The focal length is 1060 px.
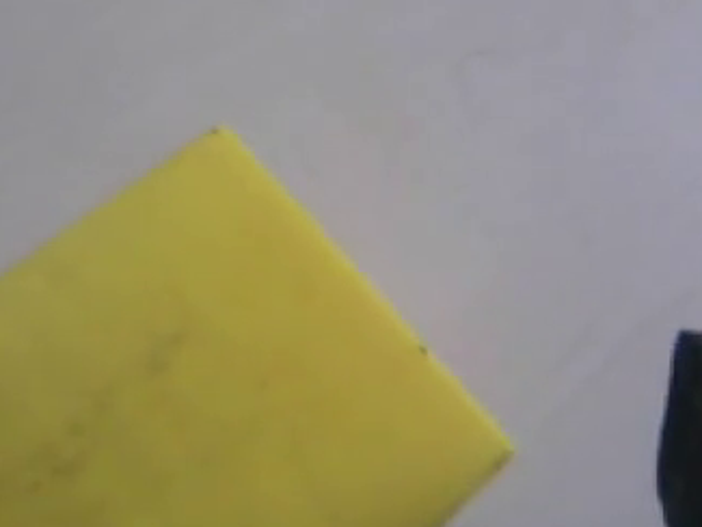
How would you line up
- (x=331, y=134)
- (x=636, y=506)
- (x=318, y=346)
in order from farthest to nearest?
(x=331, y=134) > (x=636, y=506) > (x=318, y=346)

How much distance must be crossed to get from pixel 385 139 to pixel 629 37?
0.062 meters

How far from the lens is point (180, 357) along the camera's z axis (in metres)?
0.135

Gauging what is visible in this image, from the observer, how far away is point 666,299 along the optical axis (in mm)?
211

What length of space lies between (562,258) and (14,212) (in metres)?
0.107

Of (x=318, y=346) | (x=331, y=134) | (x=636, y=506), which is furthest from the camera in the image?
(x=331, y=134)

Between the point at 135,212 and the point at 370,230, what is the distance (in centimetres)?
7.5

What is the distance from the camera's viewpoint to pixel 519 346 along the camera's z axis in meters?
0.204

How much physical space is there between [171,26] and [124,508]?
0.123 meters

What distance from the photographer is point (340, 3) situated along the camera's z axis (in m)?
0.229

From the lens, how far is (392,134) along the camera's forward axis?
218 mm

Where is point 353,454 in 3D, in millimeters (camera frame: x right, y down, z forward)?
(0, 23, 132)

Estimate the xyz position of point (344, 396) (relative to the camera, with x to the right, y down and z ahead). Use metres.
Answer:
(-0.001, 0.016, 0.134)

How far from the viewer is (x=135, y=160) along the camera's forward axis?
21.0 centimetres

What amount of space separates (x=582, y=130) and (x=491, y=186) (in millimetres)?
24

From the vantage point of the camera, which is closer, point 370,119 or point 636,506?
point 636,506

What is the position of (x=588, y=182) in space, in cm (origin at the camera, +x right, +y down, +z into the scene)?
(4.8, -1.7, 21.8)

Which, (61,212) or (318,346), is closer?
(318,346)

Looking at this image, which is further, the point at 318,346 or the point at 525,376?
the point at 525,376

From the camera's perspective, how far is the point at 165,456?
0.130 m

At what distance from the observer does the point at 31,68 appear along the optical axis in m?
0.215

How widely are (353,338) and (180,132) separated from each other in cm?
9.1

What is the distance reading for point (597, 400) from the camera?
0.663 feet
